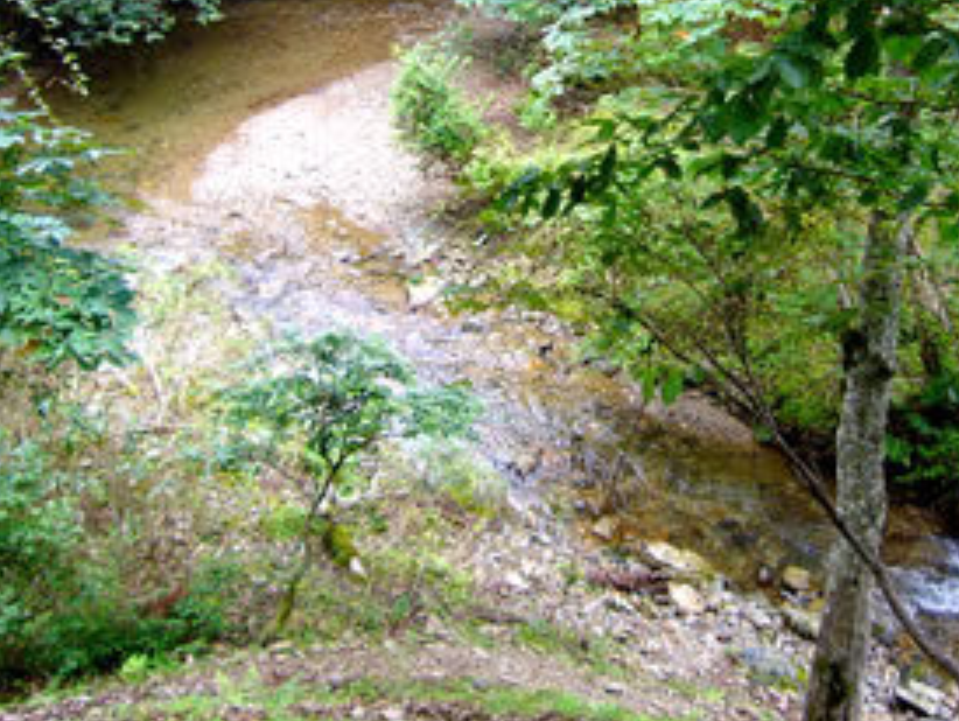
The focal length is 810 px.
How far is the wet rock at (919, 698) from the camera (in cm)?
468.8
